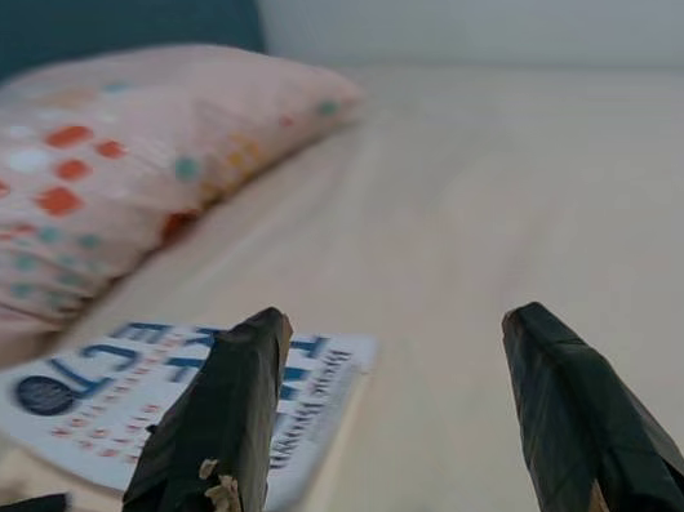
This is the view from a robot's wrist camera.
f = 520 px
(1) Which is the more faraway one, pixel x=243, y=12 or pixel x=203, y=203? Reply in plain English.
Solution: Pixel x=243, y=12, by depth.
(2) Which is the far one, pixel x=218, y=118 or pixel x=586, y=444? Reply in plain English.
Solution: Pixel x=218, y=118 sits farther back.
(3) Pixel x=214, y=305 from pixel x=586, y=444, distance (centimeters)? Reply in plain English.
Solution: Straight line: 36.6 cm.
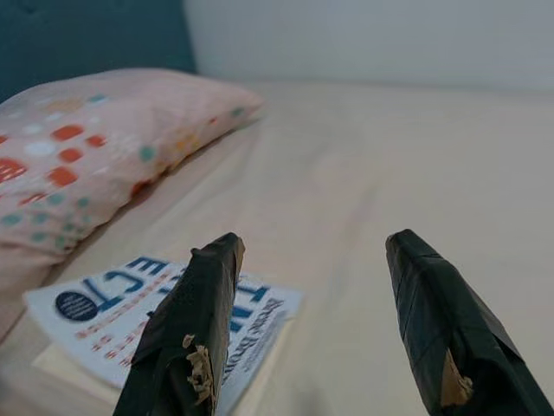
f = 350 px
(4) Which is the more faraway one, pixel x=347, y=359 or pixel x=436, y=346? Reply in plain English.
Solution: Pixel x=347, y=359, by depth.
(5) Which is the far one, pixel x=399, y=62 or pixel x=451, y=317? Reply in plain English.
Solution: Pixel x=399, y=62 sits farther back.
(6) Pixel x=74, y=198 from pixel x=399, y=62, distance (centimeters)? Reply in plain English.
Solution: Straight line: 75.3 cm.
